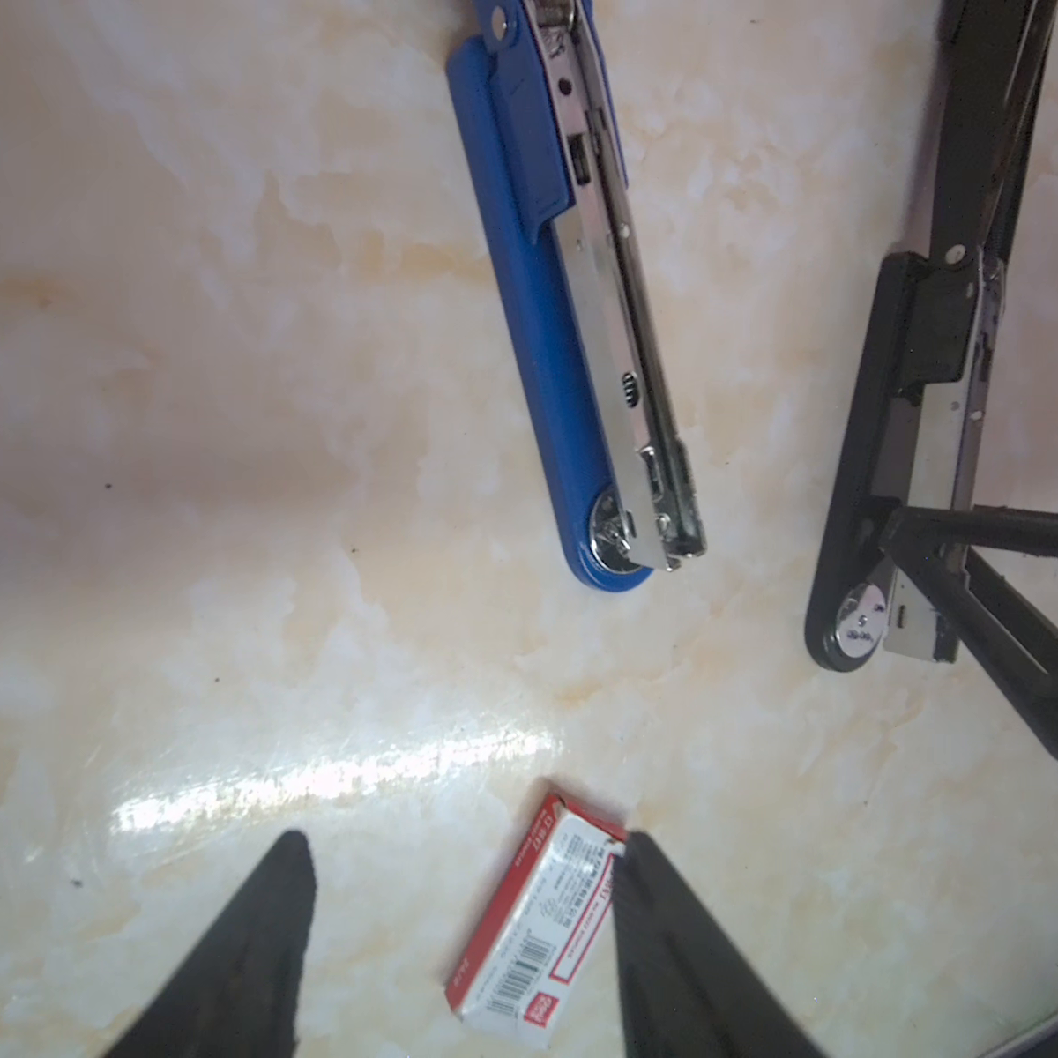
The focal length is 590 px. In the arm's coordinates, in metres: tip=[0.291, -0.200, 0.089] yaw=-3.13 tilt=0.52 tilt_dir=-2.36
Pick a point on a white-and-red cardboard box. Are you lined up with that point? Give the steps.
White-and-red cardboard box: pixel (525, 953)
Spot straight below the gripper: (345, 688)
Error right in the picture: about 0.054 m
Error up in the picture: about -0.087 m
Picture right, in the arm's axes = (cos(yaw), sin(yaw)) = (cos(-3.13), sin(-3.13)) = (-1.000, -0.012)
Picture up, in the arm's axes = (-sin(yaw), cos(yaw)) = (0.012, -1.000)
Move = error right * picture right + error up * picture up = 0.054 * (-1.000, -0.012) + (-0.087) * (0.012, -1.000) = (-0.055, 0.086) m
New position = tip + move = (0.291, -0.200) + (-0.055, 0.086) = (0.236, -0.114) m
Length of the move = sqrt((-0.055)^2 + 0.086^2) = 0.102 m
Lined up (within 0.02 m)? 0.102 >= 0.02, so no
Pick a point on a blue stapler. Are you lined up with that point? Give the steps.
Blue stapler: pixel (525, 75)
Spot straight below the gripper: (345, 688)
Error right in the picture: about 0.041 m
Error up in the picture: about 0.147 m
Picture right, in the arm's axes = (cos(yaw), sin(yaw)) = (cos(-3.13), sin(-3.13)) = (-1.000, -0.012)
Picture up, in the arm's axes = (-sin(yaw), cos(yaw)) = (0.012, -1.000)
Move = error right * picture right + error up * picture up = 0.041 * (-1.000, -0.012) + 0.147 * (0.012, -1.000) = (-0.039, -0.147) m
New position = tip + move = (0.291, -0.200) + (-0.039, -0.147) = (0.252, -0.347) m
Length of the move = sqrt((-0.039)^2 + (-0.147)^2) = 0.152 m
Lined up (within 0.02 m)? 0.152 >= 0.02, so no
